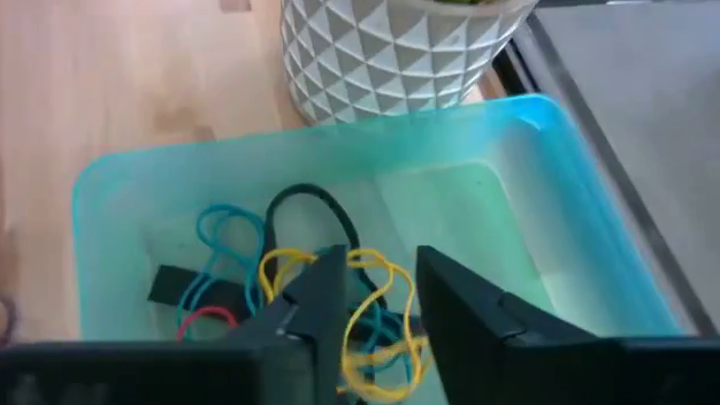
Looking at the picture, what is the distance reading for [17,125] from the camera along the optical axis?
218 millimetres

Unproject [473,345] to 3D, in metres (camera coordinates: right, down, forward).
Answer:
(0.021, 0.027, 0.070)

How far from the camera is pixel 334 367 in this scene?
80 mm

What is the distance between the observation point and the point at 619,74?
5.473ft

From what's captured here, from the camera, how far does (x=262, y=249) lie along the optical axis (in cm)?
21.3

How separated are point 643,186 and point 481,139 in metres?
1.573

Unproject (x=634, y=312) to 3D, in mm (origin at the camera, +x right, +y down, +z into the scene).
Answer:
(148, 60, 203)

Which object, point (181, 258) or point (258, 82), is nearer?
point (181, 258)

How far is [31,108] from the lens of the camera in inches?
8.78

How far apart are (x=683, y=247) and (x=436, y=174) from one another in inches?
63.24

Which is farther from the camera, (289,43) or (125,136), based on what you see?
(125,136)

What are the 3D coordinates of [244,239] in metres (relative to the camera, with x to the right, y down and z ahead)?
(-0.068, 0.022, 0.220)

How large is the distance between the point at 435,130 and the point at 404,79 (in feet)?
0.176

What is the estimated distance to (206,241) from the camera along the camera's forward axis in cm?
21.3

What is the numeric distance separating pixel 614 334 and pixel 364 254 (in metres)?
0.157

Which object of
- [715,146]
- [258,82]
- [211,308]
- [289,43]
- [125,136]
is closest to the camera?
[211,308]

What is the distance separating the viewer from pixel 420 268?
3.95 inches

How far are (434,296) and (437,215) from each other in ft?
0.552

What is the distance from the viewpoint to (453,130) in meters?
0.234

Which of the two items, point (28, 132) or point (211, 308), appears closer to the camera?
point (211, 308)

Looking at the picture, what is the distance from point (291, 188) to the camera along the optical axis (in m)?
0.225

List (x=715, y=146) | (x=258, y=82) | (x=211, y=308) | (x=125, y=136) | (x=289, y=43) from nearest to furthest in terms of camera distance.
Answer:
(x=211, y=308)
(x=289, y=43)
(x=125, y=136)
(x=258, y=82)
(x=715, y=146)

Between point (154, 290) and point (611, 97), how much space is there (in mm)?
1908
